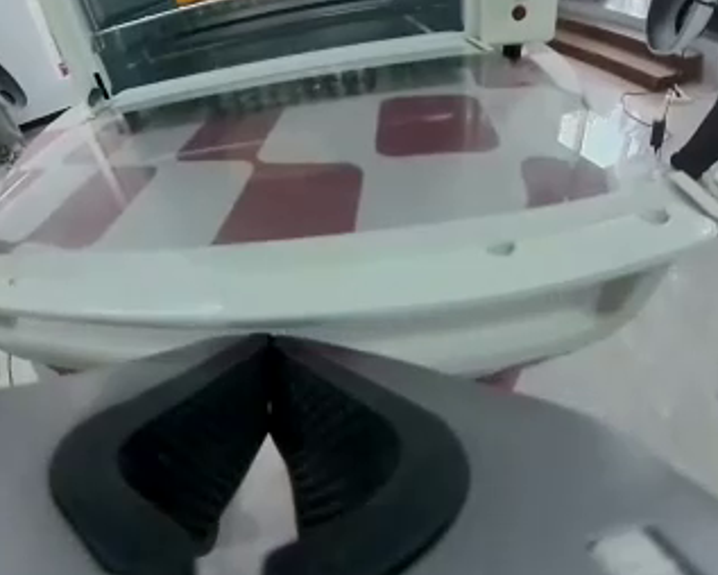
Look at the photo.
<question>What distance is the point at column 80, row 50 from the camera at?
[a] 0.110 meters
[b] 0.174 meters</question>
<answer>b</answer>
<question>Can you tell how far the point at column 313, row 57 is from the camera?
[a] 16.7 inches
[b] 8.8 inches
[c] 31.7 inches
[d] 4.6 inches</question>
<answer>b</answer>
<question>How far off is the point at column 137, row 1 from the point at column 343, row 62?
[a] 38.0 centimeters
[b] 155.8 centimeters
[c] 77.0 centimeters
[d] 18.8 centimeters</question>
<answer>d</answer>
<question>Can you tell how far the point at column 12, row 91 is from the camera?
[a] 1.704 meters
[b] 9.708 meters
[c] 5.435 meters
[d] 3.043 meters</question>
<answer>a</answer>
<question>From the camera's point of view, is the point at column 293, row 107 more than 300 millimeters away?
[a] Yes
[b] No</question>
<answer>b</answer>
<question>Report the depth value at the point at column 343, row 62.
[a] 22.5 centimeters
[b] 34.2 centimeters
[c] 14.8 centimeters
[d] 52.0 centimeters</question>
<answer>a</answer>
